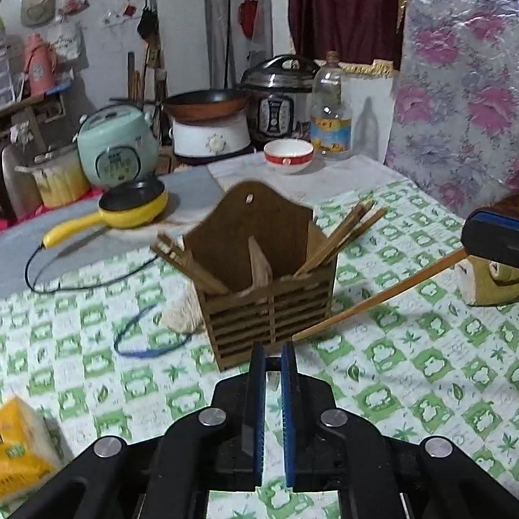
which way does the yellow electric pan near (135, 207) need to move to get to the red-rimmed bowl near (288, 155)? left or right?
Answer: right
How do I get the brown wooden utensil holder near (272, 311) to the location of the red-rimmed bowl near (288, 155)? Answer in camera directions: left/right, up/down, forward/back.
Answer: 38 millimeters right, 311 millimeters up, 419 millimeters forward
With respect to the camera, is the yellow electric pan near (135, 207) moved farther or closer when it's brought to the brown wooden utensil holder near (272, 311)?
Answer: closer
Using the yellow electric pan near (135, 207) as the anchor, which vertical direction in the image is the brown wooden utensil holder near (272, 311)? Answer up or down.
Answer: down
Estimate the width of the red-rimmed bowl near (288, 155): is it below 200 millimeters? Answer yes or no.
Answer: yes
